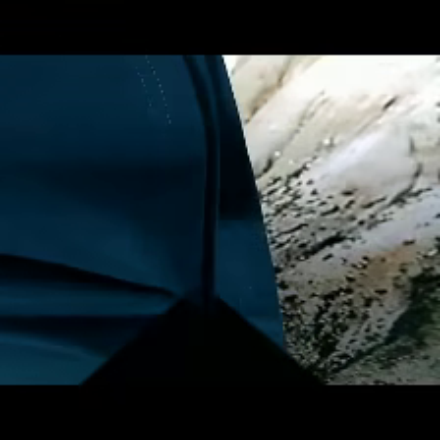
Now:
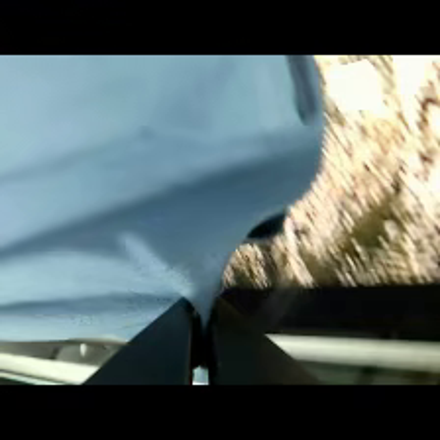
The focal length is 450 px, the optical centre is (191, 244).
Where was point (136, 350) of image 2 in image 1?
on the gripper
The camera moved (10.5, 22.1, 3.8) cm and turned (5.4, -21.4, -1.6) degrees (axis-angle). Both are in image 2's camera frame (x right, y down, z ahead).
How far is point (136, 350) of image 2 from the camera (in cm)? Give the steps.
Same point in image 1: it moves with the camera, so can't triangulate
Depth by eye ≈ 13.7 cm
